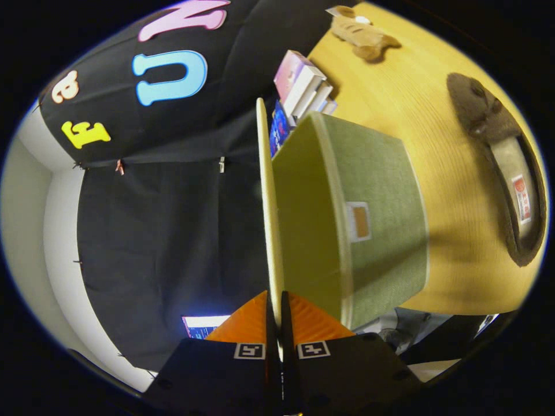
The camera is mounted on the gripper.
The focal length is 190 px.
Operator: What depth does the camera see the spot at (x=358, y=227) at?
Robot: Approx. 0.159 m.
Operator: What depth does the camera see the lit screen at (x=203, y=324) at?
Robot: Approx. 0.748 m.
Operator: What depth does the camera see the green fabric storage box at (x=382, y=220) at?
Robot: Approx. 0.174 m.
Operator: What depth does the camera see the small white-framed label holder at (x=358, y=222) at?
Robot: Approx. 0.160 m.
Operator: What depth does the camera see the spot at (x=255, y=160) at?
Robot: Approx. 1.048 m.
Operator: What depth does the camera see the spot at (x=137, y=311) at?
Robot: Approx. 0.736 m.
